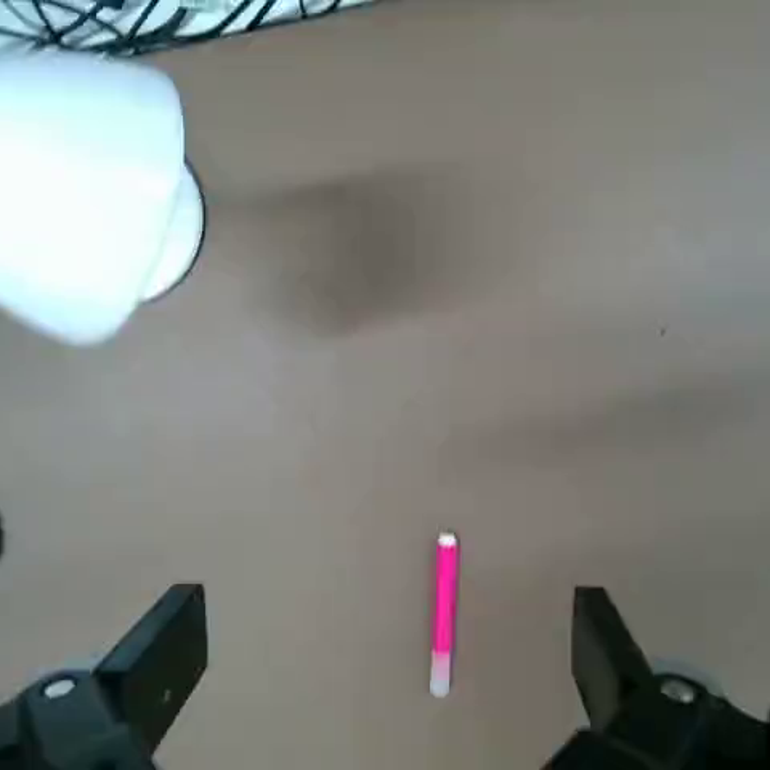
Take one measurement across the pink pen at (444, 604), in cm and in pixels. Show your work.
True size ≈ 13.7 cm
Edge pixels: (440, 697), (448, 533)
Size in the image = √((448 − 440)² + (697 − 533)²) = 164 px
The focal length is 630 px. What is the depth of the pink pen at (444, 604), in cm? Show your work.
Depth = focal length × true size ÷ size in the image = 630 × 13.7 ÷ 164 = 52.6 cm
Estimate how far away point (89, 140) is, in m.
0.207
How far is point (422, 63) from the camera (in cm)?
48.4
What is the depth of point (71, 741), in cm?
7.9
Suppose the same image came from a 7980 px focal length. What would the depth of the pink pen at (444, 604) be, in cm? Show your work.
Depth = focal length × true size ÷ size in the image = 7980 × 13.7 ÷ 164 = 666.6 cm
